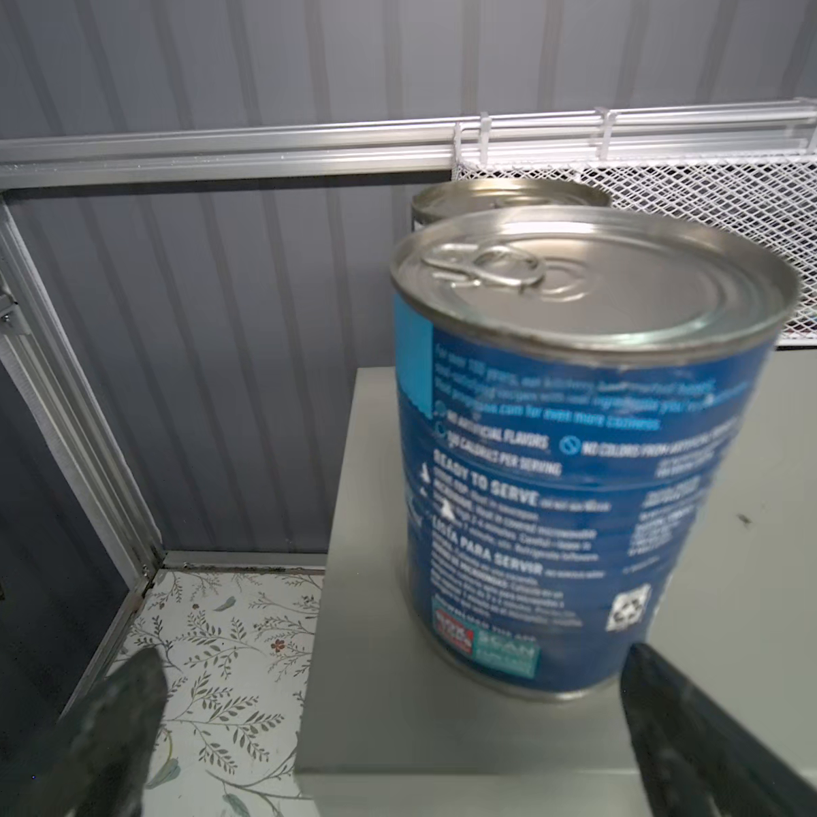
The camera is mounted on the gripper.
<question>Is the blue-labelled can at pixel column 528, row 503 left or right of the gripper, and by how much? Answer in a sentence.</question>
<answer>The arm's lateral step to align the jaws with the blue-labelled can at pixel column 528, row 503 is 2.9 cm to the right.</answer>
<question>What advance is still needed to bring the fingertips level with the blue-labelled can at pixel column 528, row 503? Answer in a sentence.</question>
<answer>The approach-axis offset between the TCP and the blue-labelled can at pixel column 528, row 503 is 1.4 cm.</answer>
<question>Which direction, up or down in its own view, must the hand go to point right at the blue-labelled can at pixel column 528, row 503? Answer in a sentence.</question>
<answer>In the gripper's camera frame, the direction toward the blue-labelled can at pixel column 528, row 503 is up.</answer>
